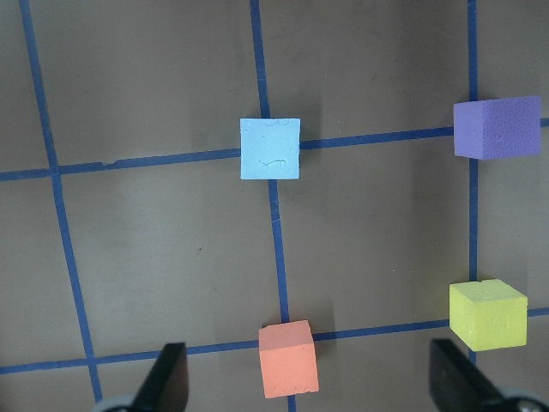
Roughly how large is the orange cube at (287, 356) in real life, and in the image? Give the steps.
Real span ≈ 7.6 cm
Endpoints: (283, 324), (292, 394)
Span in pixels = √((292 - 283)² + (394 - 324)²) = 71 px
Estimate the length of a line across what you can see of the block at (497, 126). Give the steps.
Real span ≈ 5.6 cm
Endpoints: (495, 100), (500, 157)
Span in pixels = √((500 - 495)² + (157 - 100)²) = 57 px
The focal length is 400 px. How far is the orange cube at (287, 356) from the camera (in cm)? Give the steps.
Depth = focal length · real span / span in pixels = 400 · 7.6 / 71 = 42.8 cm
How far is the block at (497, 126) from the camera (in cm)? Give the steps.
Depth = focal length · real span / span in pixels = 400 · 5.6 / 57 = 39.3 cm
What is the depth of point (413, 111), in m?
0.443
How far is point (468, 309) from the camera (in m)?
0.437
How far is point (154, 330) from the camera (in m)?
0.478
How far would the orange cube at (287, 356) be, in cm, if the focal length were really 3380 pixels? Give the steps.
Depth = focal length · real span / span in pixels = 3380 · 7.6 / 71 = 361.8 cm
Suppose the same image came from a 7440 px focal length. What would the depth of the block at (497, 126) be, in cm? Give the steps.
Depth = focal length · real span / span in pixels = 7440 · 5.6 / 57 = 730.9 cm
